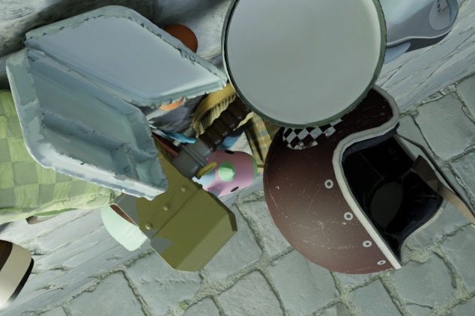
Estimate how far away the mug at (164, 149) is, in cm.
92.8
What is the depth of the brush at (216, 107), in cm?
93.9
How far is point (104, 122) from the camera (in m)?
0.500
